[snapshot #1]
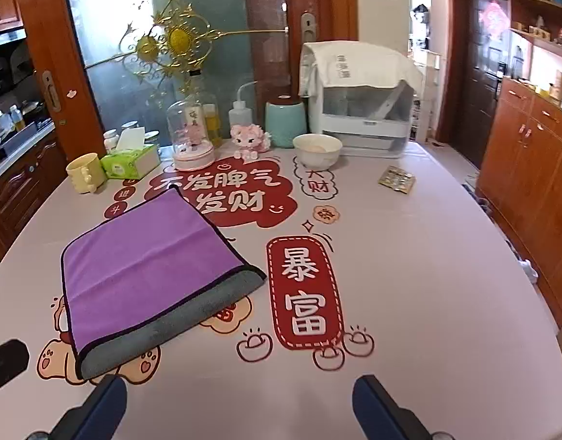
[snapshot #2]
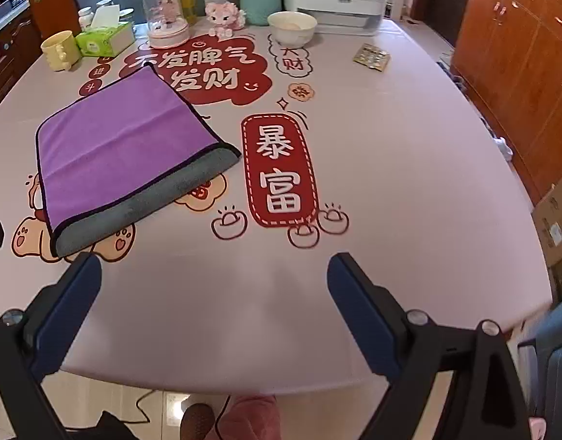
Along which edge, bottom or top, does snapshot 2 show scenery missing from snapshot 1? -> bottom
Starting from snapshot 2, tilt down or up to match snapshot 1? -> up
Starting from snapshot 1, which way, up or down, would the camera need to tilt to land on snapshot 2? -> down
